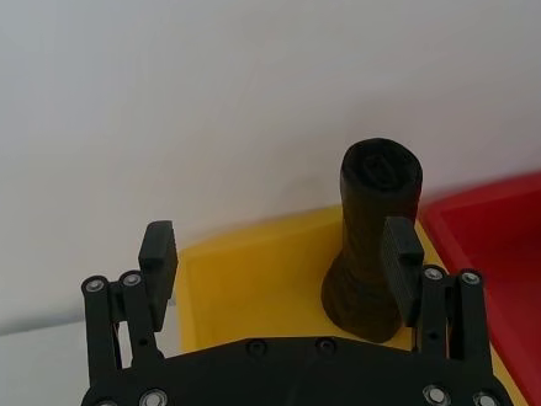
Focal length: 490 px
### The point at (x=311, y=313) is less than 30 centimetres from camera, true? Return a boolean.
false

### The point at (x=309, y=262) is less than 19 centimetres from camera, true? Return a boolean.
false

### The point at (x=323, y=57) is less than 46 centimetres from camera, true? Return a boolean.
true

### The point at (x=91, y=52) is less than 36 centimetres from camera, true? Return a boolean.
true

